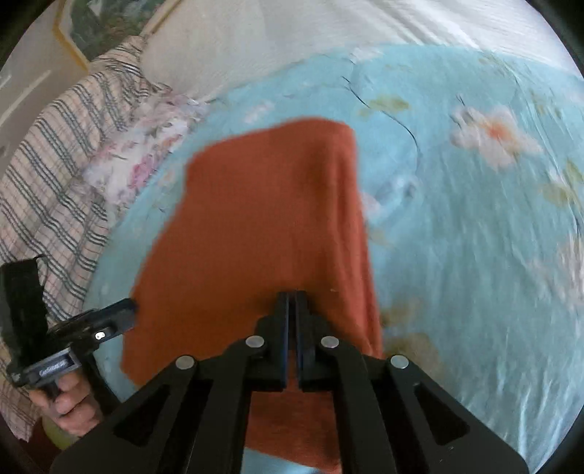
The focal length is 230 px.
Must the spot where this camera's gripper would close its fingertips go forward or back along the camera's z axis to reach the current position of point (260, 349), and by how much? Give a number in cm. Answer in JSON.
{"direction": "back", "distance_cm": 5.8}

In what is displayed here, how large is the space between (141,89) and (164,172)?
0.395 meters

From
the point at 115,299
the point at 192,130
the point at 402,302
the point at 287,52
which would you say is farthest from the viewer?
the point at 192,130

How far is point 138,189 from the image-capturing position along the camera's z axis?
50.4 centimetres

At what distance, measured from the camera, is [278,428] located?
0.299 feet

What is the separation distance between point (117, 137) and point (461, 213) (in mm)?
801

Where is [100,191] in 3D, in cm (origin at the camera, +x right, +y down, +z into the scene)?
(-54.9, -14.3, 47.0)

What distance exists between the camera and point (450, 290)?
10.4 centimetres

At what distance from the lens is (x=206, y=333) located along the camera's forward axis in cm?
13.5

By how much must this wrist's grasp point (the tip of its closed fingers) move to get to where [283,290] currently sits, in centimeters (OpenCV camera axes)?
(-0.5, -0.8, -0.5)

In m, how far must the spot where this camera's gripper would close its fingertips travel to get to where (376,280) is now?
0.054

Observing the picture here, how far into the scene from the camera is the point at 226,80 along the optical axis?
0.480 meters

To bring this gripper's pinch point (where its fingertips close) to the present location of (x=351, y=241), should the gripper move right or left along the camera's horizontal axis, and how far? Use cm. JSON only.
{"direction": "right", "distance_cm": 3.4}

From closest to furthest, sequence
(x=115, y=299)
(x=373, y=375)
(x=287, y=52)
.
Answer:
(x=373, y=375) < (x=115, y=299) < (x=287, y=52)

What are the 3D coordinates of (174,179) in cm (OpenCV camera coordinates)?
(-24.8, -13.2, 43.0)

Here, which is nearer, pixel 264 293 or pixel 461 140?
pixel 264 293

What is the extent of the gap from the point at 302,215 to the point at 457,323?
11.5 centimetres

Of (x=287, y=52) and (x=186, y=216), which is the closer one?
(x=186, y=216)

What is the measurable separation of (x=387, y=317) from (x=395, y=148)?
0.163 meters

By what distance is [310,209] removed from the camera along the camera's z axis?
143 millimetres

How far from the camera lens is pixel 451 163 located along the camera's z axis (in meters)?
0.150

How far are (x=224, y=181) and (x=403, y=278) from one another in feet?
0.579

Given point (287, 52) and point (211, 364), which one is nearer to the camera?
point (211, 364)

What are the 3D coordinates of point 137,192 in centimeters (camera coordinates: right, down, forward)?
(-41.5, -13.0, 50.3)

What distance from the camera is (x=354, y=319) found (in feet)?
0.325

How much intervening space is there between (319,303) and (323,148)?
4.67 inches

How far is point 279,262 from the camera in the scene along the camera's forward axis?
13.4 cm
